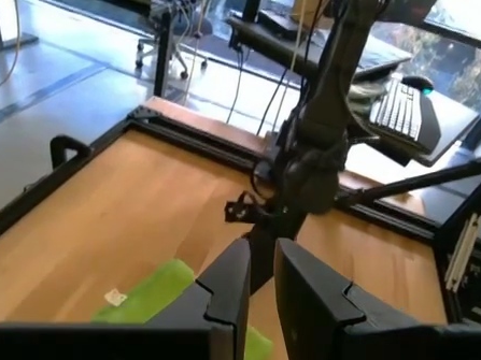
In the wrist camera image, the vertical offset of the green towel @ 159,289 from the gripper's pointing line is 24 centimetres down.
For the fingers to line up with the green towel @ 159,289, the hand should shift 12 centimetres to the left.
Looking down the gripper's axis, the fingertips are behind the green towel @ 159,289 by 33 centimetres.
